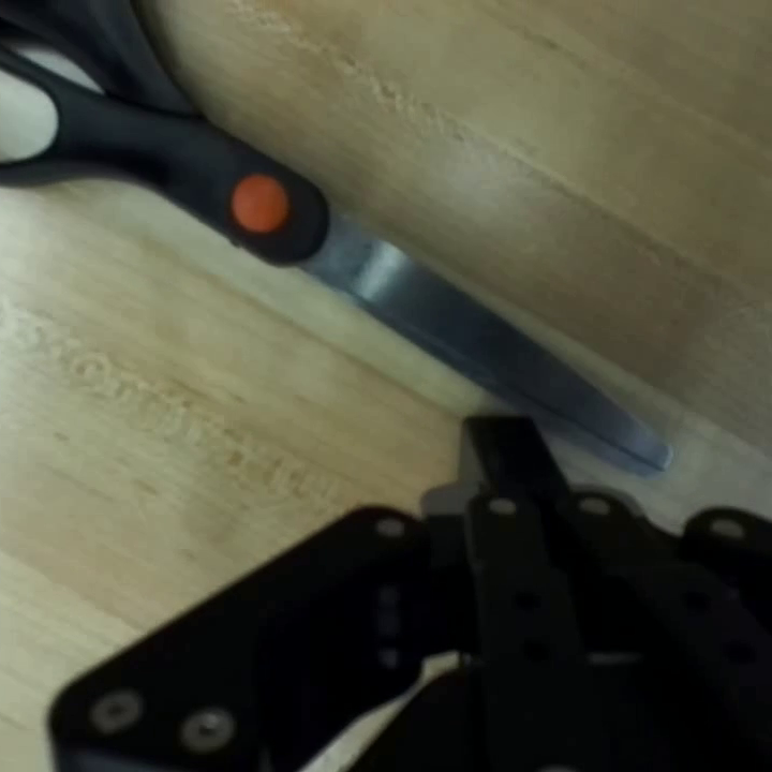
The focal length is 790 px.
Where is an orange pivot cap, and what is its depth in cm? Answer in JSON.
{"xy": [258, 194], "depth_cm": 15.3}
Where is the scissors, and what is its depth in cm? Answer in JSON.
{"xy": [134, 135], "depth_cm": 15.5}
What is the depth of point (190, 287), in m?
0.170
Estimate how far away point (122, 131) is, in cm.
15.5
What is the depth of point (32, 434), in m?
0.176
